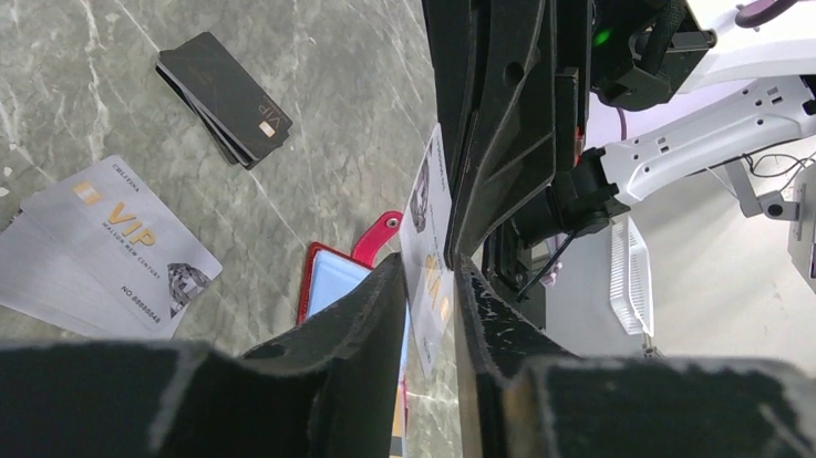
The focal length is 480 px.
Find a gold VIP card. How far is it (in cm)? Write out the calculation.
Position in the image: (103, 216)
Endpoints: (66, 179), (189, 302)
Span in pixels = √((189 − 66)² + (302 − 179)²) = 174 px
Actual span ≈ 8.6 cm
Depth = focal length × actual span / span in pixels = 480 × 8.6 / 174 = 23.7 cm
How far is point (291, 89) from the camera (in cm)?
39.5
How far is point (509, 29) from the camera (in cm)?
18.7
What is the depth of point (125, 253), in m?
0.244
